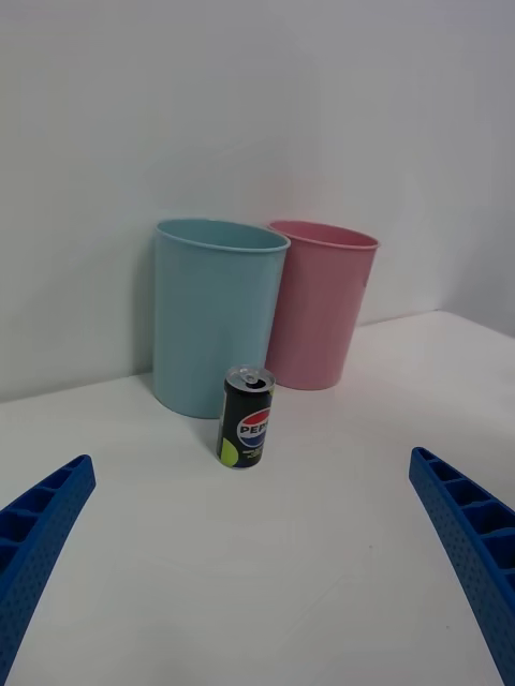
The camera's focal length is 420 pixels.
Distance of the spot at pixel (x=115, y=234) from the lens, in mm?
about 515 millimeters

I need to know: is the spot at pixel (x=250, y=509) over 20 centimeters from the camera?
yes

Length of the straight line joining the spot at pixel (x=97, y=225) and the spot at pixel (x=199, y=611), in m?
about 0.415 meters

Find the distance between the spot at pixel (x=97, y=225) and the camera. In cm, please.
about 49.8 centimeters

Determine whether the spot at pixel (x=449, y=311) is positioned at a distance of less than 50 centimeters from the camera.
no

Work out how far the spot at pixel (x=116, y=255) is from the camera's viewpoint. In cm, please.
about 52.6 centimeters

